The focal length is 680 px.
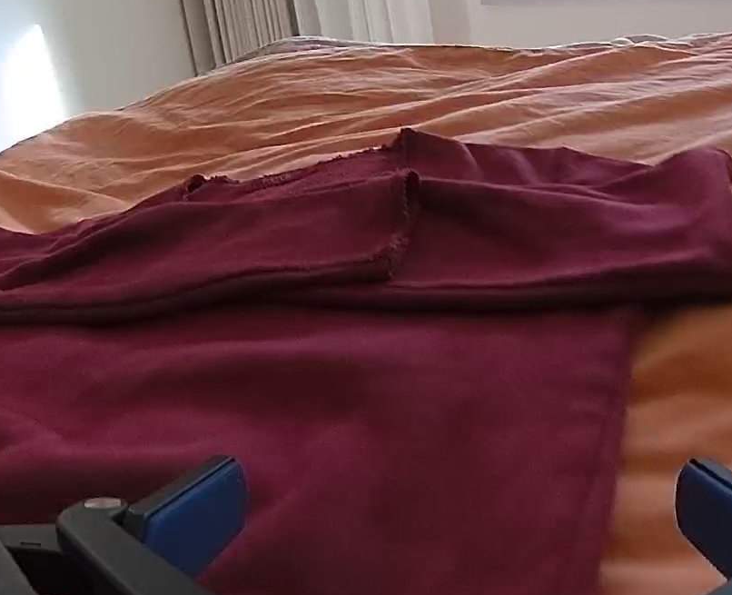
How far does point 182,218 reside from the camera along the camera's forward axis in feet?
1.313

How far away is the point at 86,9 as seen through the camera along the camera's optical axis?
229.0 cm

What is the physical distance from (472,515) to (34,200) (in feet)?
1.866

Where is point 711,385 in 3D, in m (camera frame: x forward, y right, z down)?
(0.207, 0.116, 0.030)

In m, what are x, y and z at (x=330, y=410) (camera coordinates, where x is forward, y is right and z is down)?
(0.236, -0.013, 0.039)

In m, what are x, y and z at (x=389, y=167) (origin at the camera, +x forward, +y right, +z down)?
(0.434, 0.014, -0.084)

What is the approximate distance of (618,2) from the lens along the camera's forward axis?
2.430m

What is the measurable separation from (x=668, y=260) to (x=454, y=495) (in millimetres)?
133

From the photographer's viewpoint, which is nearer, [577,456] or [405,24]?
[577,456]

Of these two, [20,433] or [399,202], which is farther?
[399,202]

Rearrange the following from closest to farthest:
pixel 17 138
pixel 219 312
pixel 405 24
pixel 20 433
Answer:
pixel 20 433, pixel 219 312, pixel 17 138, pixel 405 24

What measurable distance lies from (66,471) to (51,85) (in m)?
2.369

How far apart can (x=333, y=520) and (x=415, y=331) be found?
10.5 cm

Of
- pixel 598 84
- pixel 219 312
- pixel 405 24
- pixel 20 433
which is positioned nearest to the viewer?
pixel 20 433

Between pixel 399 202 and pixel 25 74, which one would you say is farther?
pixel 25 74

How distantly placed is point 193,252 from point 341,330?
12.7 cm

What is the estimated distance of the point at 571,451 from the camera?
18.8 centimetres

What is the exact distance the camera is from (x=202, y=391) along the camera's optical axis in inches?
10.29

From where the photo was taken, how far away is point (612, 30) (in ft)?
8.156

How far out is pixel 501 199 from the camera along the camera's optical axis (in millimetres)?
331

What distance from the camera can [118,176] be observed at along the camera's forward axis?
622 mm

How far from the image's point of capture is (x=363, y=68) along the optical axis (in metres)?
0.715

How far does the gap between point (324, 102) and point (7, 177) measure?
0.346m
